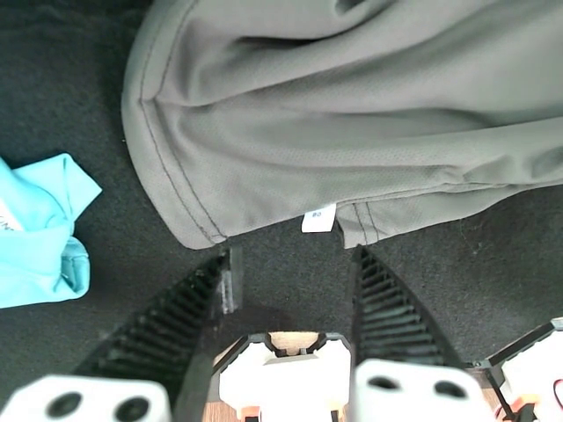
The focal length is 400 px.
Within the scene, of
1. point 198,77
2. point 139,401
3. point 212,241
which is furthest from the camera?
point 212,241

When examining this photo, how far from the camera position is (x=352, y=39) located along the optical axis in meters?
0.13

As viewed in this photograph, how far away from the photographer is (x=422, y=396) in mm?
73

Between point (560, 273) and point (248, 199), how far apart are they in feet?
0.66

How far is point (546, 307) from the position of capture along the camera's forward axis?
258 millimetres

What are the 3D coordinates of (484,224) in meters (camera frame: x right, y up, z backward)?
(0.115, -0.010, -0.218)

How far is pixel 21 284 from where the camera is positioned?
175 mm

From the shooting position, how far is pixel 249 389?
0.832ft

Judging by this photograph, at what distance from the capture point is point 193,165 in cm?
17.1

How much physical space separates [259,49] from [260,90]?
17 millimetres

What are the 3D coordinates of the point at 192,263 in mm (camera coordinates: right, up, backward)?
(-42, -30, -212)

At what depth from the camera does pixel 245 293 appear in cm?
22.6

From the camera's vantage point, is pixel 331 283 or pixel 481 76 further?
pixel 331 283

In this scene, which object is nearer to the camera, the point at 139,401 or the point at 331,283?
the point at 139,401

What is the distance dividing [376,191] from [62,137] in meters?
0.14

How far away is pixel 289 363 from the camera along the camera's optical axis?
0.24 meters

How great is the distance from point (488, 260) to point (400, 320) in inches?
6.62
